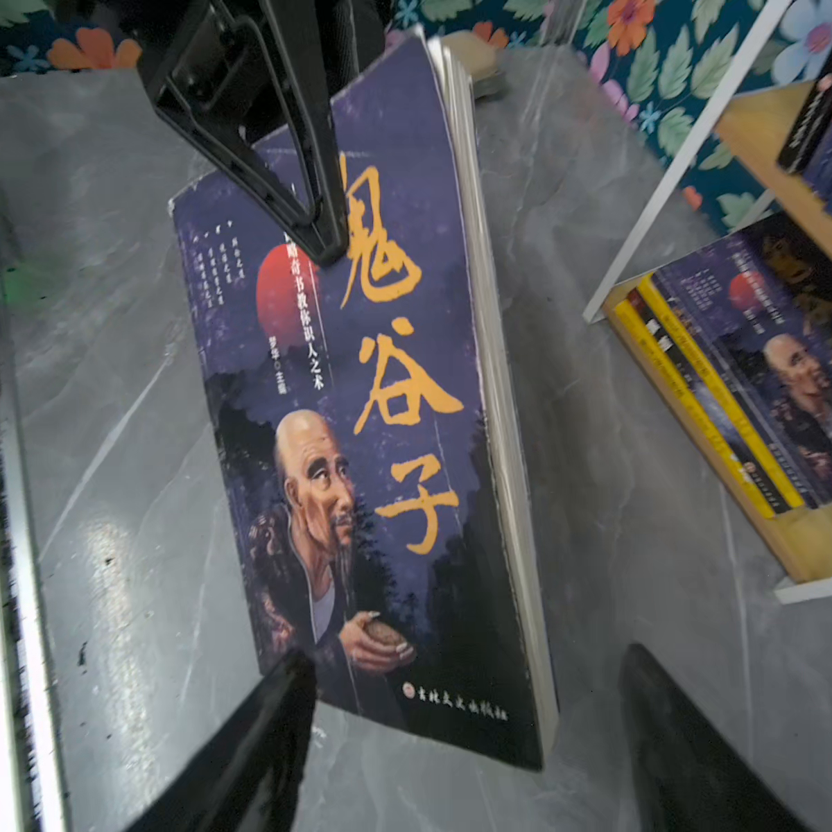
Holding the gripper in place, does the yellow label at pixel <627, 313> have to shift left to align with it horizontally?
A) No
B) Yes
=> B)
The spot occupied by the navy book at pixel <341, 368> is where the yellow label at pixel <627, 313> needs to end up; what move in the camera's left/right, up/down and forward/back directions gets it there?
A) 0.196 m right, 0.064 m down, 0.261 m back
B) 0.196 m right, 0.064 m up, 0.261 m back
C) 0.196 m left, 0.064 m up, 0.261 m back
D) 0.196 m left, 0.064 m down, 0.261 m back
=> D)
